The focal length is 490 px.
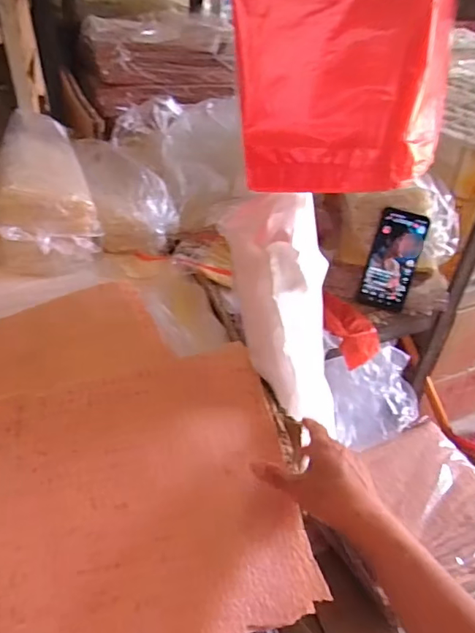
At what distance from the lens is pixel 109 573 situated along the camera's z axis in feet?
1.35

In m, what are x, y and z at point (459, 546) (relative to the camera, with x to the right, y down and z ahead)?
(0.355, 0.368, 0.786)

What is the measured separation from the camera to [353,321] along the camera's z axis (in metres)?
0.74

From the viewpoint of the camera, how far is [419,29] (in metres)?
0.29

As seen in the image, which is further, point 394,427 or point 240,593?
point 394,427

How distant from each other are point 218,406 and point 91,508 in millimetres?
158

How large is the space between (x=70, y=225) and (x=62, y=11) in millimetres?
918

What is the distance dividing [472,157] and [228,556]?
0.75 meters

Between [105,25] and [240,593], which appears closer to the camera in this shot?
[240,593]

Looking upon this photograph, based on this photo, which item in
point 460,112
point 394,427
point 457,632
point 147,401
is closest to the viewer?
point 457,632

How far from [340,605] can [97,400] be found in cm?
59.9

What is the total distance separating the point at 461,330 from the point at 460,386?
0.21 m

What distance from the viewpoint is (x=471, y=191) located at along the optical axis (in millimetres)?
848

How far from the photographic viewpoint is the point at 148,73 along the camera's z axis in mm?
1224

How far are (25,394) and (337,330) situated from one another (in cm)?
44.1

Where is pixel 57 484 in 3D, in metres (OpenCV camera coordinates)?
(-0.168, 0.157, 0.458)

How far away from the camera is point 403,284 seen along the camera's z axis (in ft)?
2.52

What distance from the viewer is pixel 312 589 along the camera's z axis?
446 mm

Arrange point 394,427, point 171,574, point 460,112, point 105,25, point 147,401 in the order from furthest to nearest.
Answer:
point 105,25 > point 460,112 > point 394,427 > point 147,401 > point 171,574

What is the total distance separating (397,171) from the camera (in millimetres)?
326

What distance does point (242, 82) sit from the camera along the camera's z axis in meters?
0.37

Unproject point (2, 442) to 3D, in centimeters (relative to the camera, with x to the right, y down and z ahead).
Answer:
(-23.3, 12.5, 48.6)

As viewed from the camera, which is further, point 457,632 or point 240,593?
point 240,593
